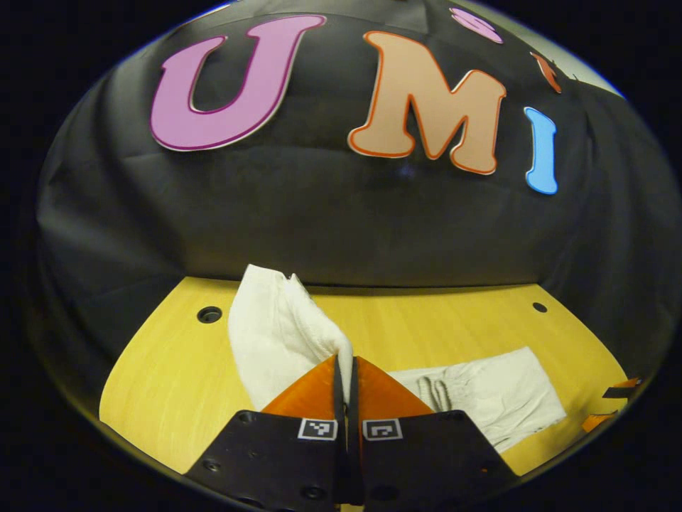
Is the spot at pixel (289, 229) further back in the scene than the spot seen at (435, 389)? Yep
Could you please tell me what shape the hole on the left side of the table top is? Round
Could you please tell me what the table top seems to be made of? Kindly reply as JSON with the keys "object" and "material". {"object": "table top", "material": "wood or a wood-look laminate"}
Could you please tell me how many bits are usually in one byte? Eight bits
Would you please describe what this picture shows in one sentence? A wide-angle view shows a black and orange gripper at a light wooden table with pale fabric on it, in front of a black backdrop decorated with large colourful letters.
